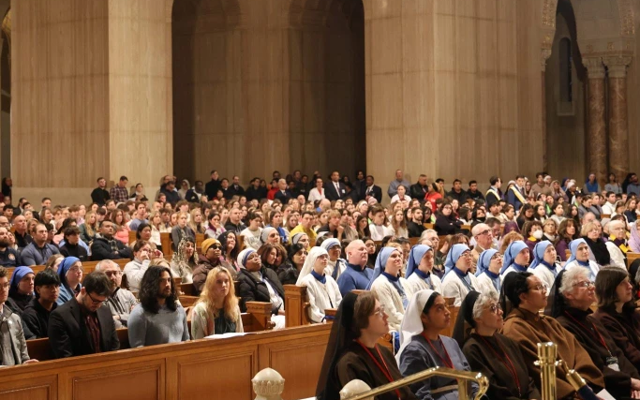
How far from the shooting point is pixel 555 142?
97.4 ft

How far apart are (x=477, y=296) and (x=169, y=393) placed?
7.04 feet

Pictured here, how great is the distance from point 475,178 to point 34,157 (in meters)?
9.63

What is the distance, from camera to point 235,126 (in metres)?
25.6

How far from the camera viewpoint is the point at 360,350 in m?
6.01

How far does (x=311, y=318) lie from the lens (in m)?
9.50

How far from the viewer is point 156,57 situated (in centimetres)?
2198

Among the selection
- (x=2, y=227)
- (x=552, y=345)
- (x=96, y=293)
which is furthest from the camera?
(x=2, y=227)

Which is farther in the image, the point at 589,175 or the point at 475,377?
the point at 589,175

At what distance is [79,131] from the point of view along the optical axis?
2183cm

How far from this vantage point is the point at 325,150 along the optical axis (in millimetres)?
26439

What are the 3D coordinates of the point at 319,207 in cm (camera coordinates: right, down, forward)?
(-2, 13, 1873)

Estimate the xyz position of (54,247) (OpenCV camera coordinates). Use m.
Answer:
(-3.16, 0.57, 12.54)

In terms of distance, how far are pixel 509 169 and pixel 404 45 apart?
3866 mm

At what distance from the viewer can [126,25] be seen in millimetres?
21506

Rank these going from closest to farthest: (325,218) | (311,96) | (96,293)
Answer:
(96,293) < (325,218) < (311,96)

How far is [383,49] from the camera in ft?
75.8

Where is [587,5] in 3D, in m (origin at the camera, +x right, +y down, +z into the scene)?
(7.04, -5.12, 27.70)

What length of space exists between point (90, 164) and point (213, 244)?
11.7 meters

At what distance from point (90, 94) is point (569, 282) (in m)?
15.9

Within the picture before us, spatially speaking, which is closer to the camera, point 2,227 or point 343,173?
point 2,227

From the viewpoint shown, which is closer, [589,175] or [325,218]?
[325,218]

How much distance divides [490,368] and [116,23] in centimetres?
1645
